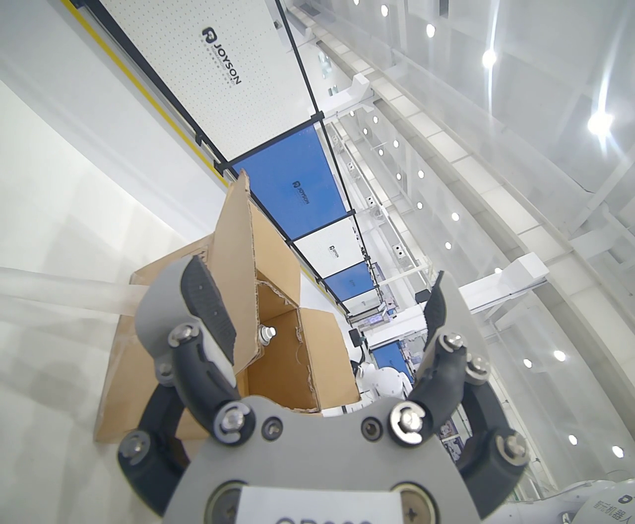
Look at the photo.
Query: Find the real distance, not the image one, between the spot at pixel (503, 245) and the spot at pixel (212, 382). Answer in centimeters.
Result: 647.4 cm
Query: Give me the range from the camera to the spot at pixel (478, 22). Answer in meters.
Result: 3.971 m
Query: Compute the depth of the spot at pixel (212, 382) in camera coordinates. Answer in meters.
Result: 0.073 m
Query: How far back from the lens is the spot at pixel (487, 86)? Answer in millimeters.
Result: 4555 mm
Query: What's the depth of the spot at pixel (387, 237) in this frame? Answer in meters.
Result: 7.283 m
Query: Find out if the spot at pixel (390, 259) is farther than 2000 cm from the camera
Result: no
